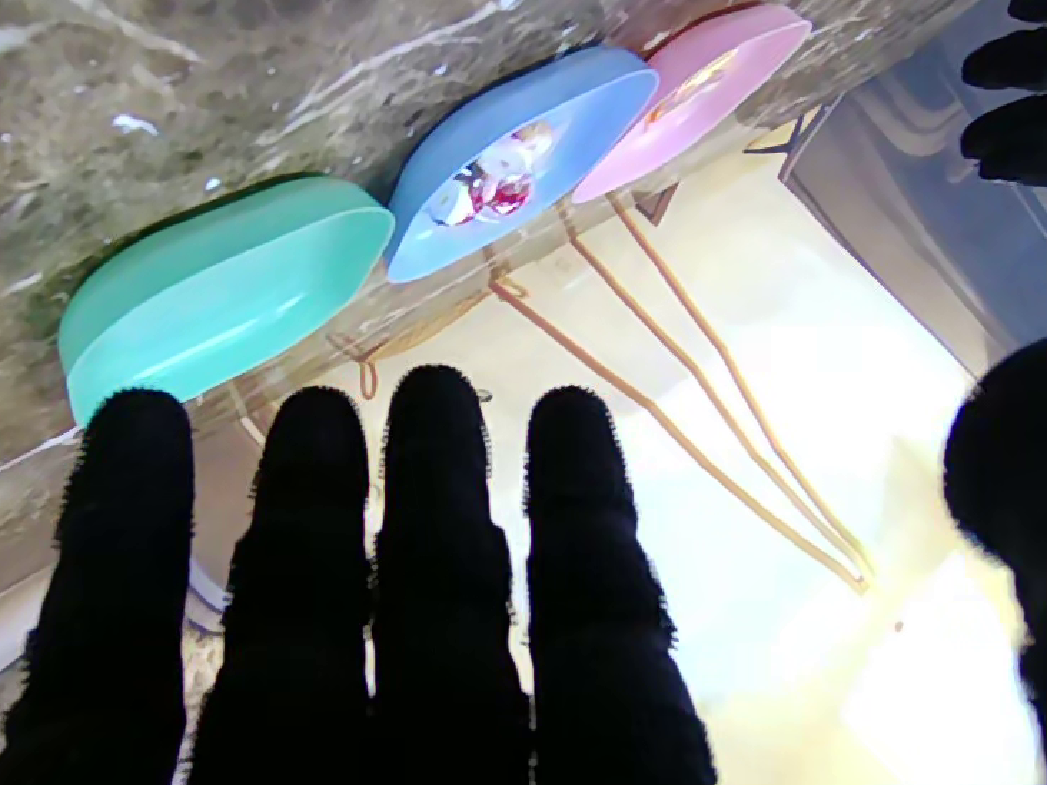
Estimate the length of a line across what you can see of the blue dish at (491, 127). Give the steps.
True span ≈ 12.2 cm
Edge pixels: (394, 225), (651, 68)
Span in the image = sqrt((651 - 394)^2 + (225 - 68)^2) = 301 px
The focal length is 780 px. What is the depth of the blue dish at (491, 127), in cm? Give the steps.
Depth = focal length * true span / span in the image = 780 * 12.2 / 301 = 31.6 cm
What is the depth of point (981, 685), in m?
0.778
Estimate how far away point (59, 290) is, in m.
0.243
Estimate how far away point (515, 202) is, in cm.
38.1
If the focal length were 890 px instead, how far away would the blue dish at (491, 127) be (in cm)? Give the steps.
Depth = focal length * true span / span in the image = 890 * 12.2 / 301 = 36.1 cm
